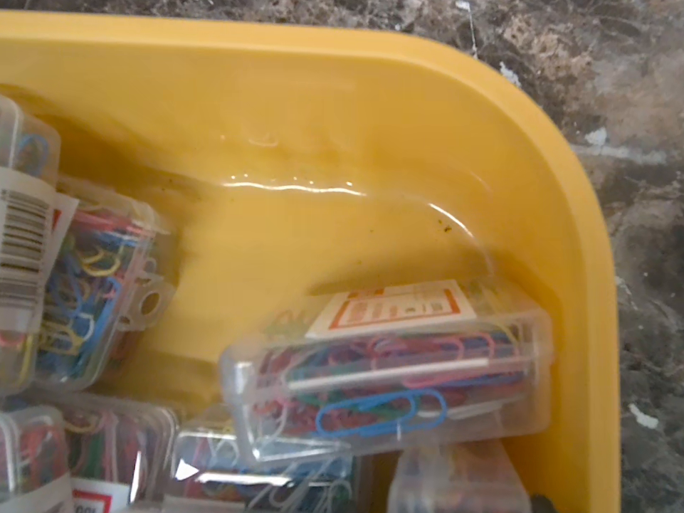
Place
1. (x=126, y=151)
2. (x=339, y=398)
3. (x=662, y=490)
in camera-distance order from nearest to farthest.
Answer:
(x=339, y=398) < (x=662, y=490) < (x=126, y=151)

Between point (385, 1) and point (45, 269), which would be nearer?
point (45, 269)

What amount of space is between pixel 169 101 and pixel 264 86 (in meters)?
0.03

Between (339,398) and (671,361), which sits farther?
(671,361)

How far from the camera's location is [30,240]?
136mm

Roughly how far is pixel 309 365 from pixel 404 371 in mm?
20

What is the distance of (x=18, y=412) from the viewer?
0.13m

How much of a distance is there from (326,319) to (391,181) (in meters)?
0.05

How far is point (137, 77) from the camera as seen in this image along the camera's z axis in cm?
12.1

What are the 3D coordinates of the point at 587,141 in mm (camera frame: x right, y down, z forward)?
(83, -36, 147)

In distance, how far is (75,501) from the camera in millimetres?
135

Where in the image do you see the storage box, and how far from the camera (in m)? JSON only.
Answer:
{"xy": [584, 286], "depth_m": 0.084}

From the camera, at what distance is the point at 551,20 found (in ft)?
0.51

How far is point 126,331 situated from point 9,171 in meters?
0.05

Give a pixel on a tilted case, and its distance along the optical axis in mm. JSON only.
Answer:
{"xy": [383, 376], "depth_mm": 100}

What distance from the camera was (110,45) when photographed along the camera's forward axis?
111mm

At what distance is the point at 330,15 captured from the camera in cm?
17.2

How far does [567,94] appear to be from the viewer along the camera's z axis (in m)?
0.15

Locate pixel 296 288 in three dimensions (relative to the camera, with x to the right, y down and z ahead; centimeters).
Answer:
(-1.3, 0.9, 15.9)
